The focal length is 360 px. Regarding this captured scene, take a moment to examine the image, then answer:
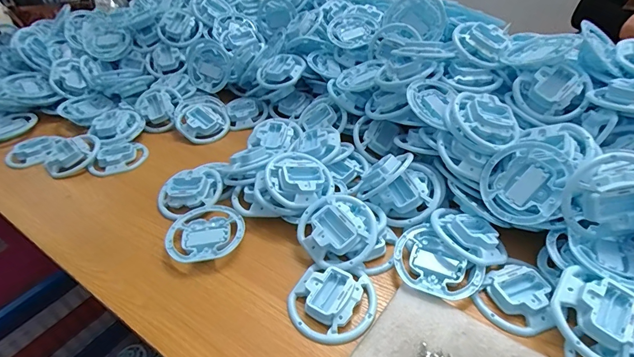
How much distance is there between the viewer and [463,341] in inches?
14.92

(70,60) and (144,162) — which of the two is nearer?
(144,162)

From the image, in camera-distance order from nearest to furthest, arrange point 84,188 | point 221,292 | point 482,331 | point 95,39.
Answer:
point 482,331 → point 221,292 → point 84,188 → point 95,39

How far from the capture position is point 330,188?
530mm

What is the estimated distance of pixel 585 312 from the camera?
356mm

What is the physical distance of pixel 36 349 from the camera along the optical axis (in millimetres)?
835

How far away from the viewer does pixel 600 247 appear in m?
0.418

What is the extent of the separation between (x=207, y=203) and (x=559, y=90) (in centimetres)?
54.4

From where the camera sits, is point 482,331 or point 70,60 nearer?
point 482,331

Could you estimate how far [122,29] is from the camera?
87.6 cm

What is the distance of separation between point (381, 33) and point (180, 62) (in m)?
0.469

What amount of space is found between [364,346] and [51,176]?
0.619 m

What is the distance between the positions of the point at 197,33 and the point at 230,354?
726 mm

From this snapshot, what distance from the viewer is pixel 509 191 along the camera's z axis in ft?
1.517

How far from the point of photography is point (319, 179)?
0.520 meters

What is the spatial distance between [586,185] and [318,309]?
331 mm

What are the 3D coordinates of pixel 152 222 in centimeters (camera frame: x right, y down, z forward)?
(-25.1, 6.7, 54.4)

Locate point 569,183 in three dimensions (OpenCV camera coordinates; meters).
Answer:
(0.290, 0.005, 0.408)

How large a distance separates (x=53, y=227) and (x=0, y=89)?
501mm

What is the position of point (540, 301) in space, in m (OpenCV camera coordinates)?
(0.250, 0.138, 0.398)

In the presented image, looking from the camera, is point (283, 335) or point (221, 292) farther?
point (221, 292)

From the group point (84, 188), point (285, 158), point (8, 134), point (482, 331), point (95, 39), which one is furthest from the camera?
point (95, 39)

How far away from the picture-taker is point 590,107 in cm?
50.9
